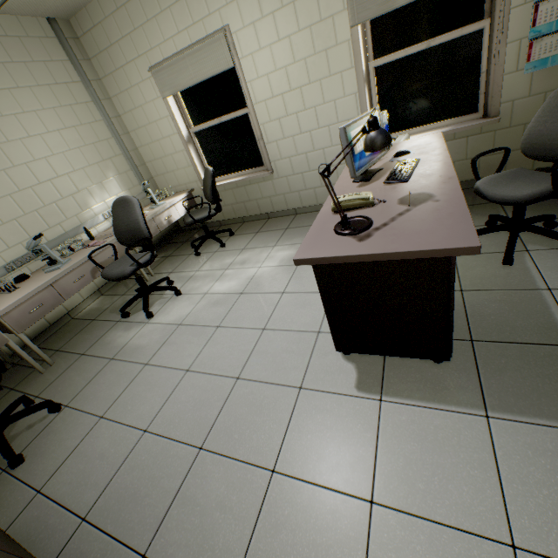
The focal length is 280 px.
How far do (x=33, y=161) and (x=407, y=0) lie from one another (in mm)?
4505

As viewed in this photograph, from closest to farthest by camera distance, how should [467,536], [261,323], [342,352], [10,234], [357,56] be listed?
1. [467,536]
2. [342,352]
3. [261,323]
4. [357,56]
5. [10,234]

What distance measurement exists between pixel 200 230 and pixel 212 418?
158 inches

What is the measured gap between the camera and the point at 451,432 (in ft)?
4.53

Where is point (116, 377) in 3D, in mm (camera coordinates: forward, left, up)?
(2488, 1450, -883)

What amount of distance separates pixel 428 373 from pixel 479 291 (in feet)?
2.78

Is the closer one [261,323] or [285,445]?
[285,445]

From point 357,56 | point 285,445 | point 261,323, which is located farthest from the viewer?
point 357,56

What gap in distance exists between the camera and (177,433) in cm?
184

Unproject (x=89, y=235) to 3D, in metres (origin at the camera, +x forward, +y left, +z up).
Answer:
(3.79, 2.57, 0.59)

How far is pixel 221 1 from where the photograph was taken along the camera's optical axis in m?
3.17

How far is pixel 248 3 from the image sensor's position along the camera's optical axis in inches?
122

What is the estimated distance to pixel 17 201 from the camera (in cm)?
331

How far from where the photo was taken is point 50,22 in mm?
3646

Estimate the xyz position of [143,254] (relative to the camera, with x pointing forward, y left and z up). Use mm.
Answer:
(3223, 1566, 287)

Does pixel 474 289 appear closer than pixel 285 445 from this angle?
No

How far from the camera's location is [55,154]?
368 centimetres

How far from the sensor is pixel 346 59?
10.2ft

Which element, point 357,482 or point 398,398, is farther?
point 398,398

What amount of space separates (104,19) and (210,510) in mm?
5548

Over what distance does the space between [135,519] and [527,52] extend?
15.5ft

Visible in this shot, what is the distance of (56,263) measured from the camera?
320 cm

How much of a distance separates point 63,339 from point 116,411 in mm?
1847
